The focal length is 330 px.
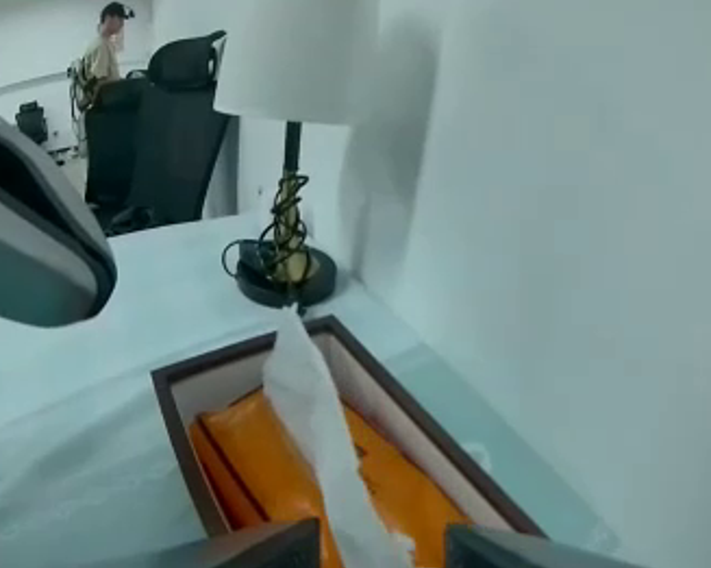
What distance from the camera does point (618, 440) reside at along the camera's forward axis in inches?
7.59

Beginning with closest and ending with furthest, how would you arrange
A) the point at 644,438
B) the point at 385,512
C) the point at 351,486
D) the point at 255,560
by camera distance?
the point at 255,560 → the point at 351,486 → the point at 385,512 → the point at 644,438

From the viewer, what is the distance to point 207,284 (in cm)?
43.4

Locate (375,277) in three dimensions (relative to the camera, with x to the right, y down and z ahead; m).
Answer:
(0.027, -0.009, 0.453)

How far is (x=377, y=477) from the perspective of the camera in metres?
0.164

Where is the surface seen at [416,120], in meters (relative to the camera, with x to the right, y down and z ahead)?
(0.062, -0.176, 0.343)

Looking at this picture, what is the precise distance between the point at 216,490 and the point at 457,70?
1.242 feet

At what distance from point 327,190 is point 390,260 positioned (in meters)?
0.178

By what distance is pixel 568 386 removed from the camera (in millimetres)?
233

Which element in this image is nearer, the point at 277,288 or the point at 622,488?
the point at 622,488

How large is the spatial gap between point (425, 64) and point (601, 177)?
21.6cm

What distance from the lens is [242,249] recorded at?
0.439 meters

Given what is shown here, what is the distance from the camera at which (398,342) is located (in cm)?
37.2

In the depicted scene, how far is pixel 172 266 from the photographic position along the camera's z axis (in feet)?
1.542

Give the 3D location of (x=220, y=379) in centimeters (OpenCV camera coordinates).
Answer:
(-8.9, 5.9, 20.0)

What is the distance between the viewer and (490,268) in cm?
29.3

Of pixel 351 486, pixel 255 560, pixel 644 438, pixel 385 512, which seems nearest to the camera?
pixel 255 560

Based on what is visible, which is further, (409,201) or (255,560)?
(409,201)

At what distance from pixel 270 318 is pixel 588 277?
0.324 metres

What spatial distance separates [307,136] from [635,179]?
0.488m

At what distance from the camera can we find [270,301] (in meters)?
0.399

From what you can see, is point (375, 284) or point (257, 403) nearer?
point (257, 403)

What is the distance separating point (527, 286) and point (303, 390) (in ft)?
0.688
